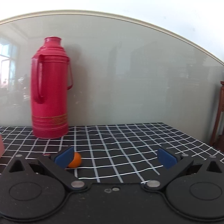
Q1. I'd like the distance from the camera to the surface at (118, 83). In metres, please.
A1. Roughly 0.578 m from the viewpoint.

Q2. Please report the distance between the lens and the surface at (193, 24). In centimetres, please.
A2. 64.3 cm from the camera.

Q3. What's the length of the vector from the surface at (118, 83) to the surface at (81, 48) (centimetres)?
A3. roughly 23.0 cm

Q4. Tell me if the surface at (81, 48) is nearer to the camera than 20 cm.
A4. no

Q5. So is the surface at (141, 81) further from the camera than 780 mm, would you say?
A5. no

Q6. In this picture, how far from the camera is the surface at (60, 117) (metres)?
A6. Depth: 0.420 m.

